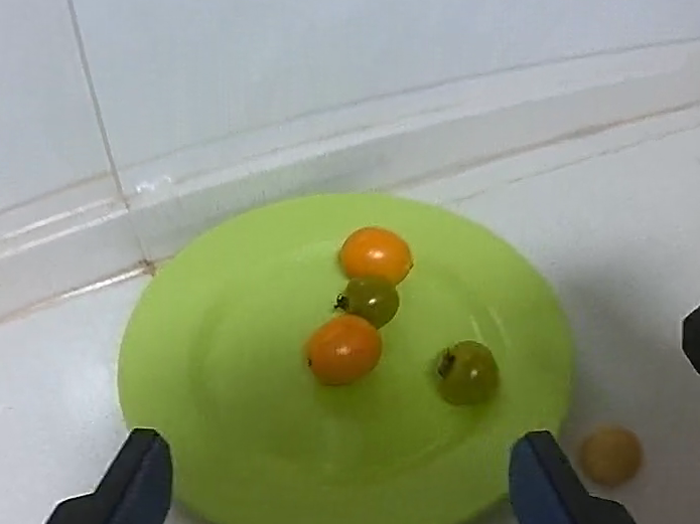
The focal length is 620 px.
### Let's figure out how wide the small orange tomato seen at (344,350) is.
Something like 1.4 in.

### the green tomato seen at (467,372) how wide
I'd put it at 1.1 in.

